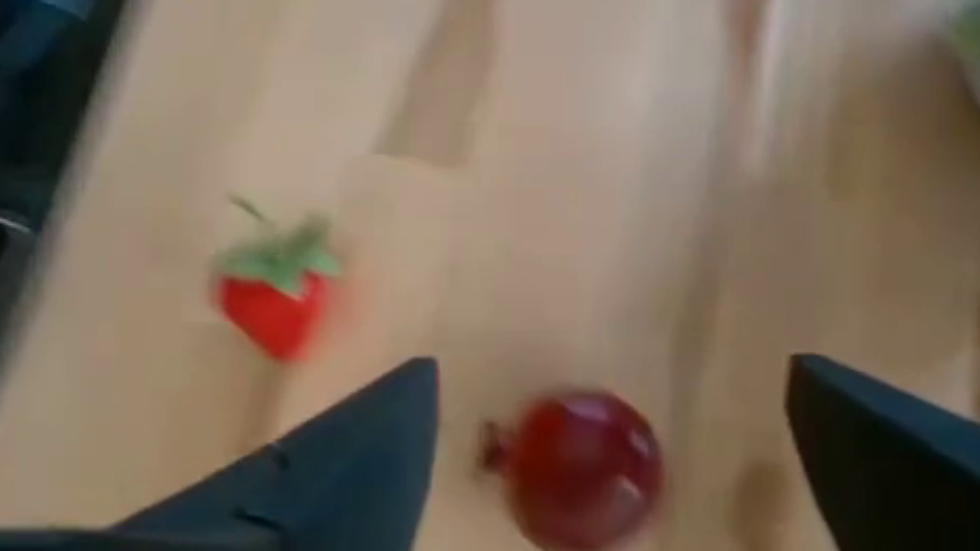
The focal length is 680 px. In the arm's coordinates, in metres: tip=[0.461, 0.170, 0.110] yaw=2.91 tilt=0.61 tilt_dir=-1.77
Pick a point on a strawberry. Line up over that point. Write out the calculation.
Strawberry: at (272, 297)
Going straight down, the gripper lands at: (607, 402)
Offset right in the image ≈ -0.097 m
Offset up in the image ≈ 0.029 m
Image right, in the arm's axes = (cos(yaw), sin(yaw)) = (cos(2.91), sin(2.91)) = (-0.973, 0.230)
Image up, in the arm's axes = (-sin(yaw), cos(yaw)) = (-0.230, -0.973)
Move = offset right * image right + offset up * image up = -0.097 * (-0.973, 0.230) + 0.029 * (-0.230, -0.973) = (0.088, -0.051) m
Goal = tip + move = (0.461, 0.170) + (0.088, -0.051) = (0.549, 0.119) m
Length of the move = sqrt(0.088^2 + (-0.051)^2) = 0.102 m
Already lined up (within 0.02 m)? 0.102 >= 0.02, so no
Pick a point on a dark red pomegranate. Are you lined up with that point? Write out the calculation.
Dark red pomegranate: at (580, 472)
Going straight down, the gripper lands at: (607, 402)
Offset right in the image ≈ -0.008 m
Offset up in the image ≈ -0.018 m
Image right, in the arm's axes = (cos(yaw), sin(yaw)) = (cos(2.91), sin(2.91)) = (-0.973, 0.230)
Image up, in the arm's axes = (-sin(yaw), cos(yaw)) = (-0.230, -0.973)
Move = offset right * image right + offset up * image up = -0.008 * (-0.973, 0.230) + (-0.018) * (-0.230, -0.973) = (0.012, 0.016) m
Goal = tip + move = (0.461, 0.170) + (0.012, 0.016) = (0.473, 0.186) m
Length of the move = sqrt(0.012^2 + 0.016^2) = 0.02000 m
Lined up (within 0.02 m)? 0.02000 >= 0.02, so no
